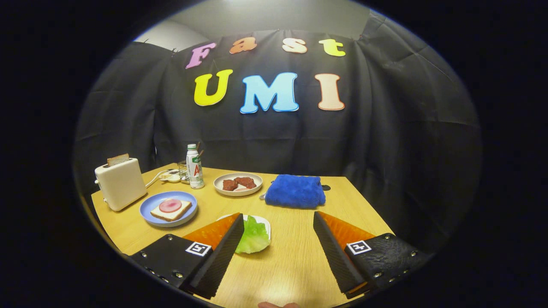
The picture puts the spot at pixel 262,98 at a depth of 75 cm.
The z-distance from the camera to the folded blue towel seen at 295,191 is 41 cm.
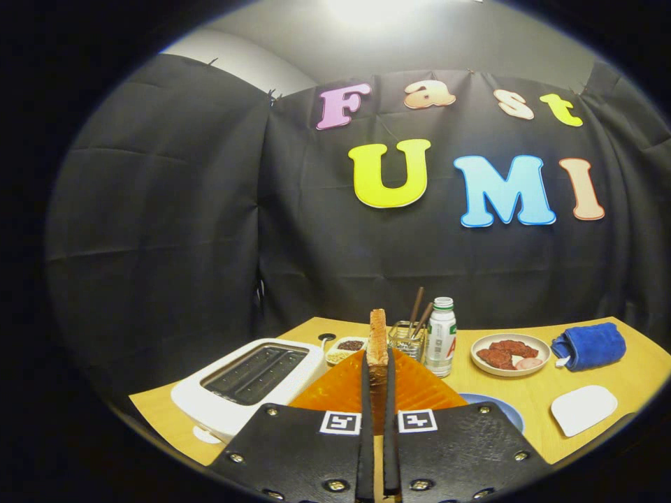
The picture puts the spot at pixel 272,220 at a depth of 92 cm.
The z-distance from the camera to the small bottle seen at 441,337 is 36 cm.
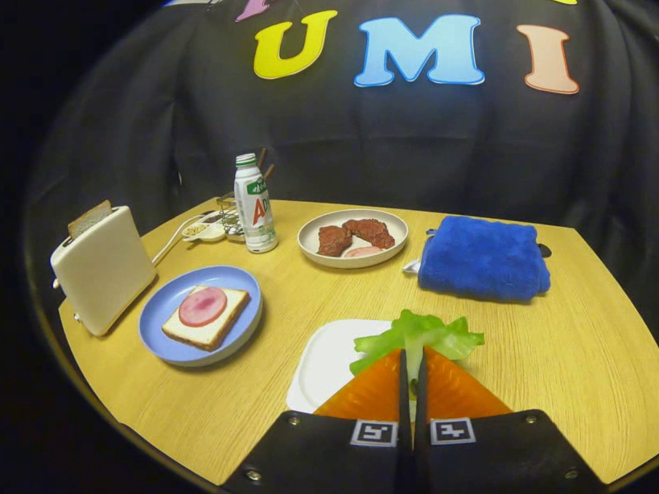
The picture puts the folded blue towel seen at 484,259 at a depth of 29 cm.
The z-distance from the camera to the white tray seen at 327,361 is 24 cm.
